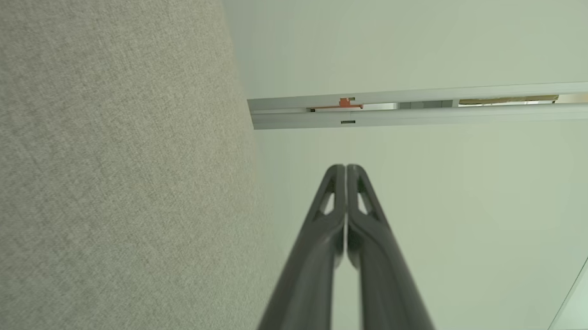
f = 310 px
<question>what depth is the spot at pixel (214,83) at</question>
<answer>0.326 m</answer>
<question>how far apart the spot at pixel (214,83) and the spot at pixel (55,162)</question>
<answer>0.185 m</answer>
<question>What's the distance from my viewpoint to the spot at pixel (55,162)?</question>
<answer>0.164 m</answer>
<question>Of the spot at pixel (451,279) and the spot at pixel (575,88), is the latter farther from the camera?</question>
<answer>nope</answer>
<question>Tell me how far into the scene the spot at pixel (86,179) sits, measured from the camera.</question>
<answer>0.180 m</answer>
<question>Find the difference in distance from the camera, the spot at pixel (547,296) versus the spot at pixel (333,14).</question>
<answer>0.347 m</answer>
<question>I need the actual distance from the spot at pixel (451,279) to the spot at pixel (86,179), not the on-screen one.</question>
<answer>1.096 m</answer>
<question>How far is the spot at pixel (333,14) away from the spot at pixel (575,88)?</question>
<answer>0.568 m</answer>
